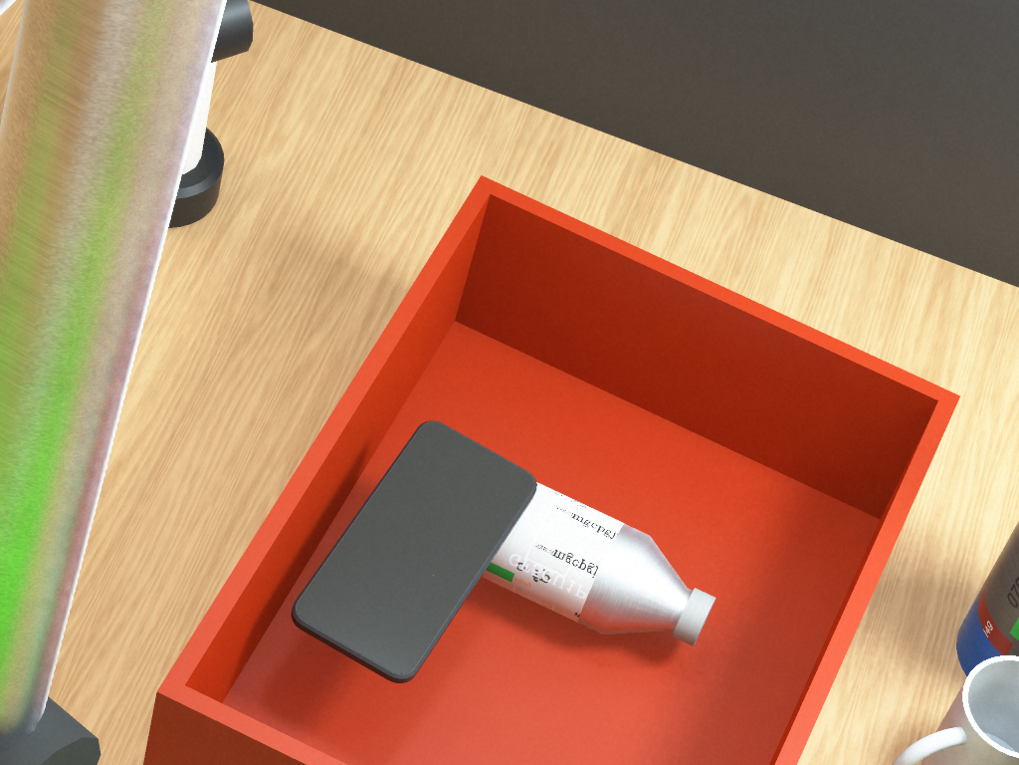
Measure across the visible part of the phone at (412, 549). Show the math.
Real span ≈ 7.6 cm
Edges: (357, 512), (472, 589)
Span in pixels = sqrt((472 - 357)^2 + (589 - 512)^2) = 138 px
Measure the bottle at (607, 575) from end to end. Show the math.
Real span ≈ 11.8 cm
Edges: (511, 530), (704, 622)
Span in pixels = sqrt((704 - 511)^2 + (622 - 530)^2) = 214 px
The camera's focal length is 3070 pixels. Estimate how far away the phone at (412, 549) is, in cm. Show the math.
Distance from the camera = focal length * real span / span in pixels = 3070 * 7.6 / 138 = 169.1 cm
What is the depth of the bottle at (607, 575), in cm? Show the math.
Distance from the camera = focal length * real span / span in pixels = 3070 * 11.8 / 214 = 169.3 cm
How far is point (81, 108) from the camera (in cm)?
105.9
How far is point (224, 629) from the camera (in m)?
1.552
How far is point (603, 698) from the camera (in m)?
1.698
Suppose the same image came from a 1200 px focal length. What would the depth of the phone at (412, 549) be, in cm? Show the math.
Distance from the camera = focal length * real span / span in pixels = 1200 * 7.6 / 138 = 66.1 cm
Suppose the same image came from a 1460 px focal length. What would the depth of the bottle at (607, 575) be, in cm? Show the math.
Distance from the camera = focal length * real span / span in pixels = 1460 * 11.8 / 214 = 80.5 cm
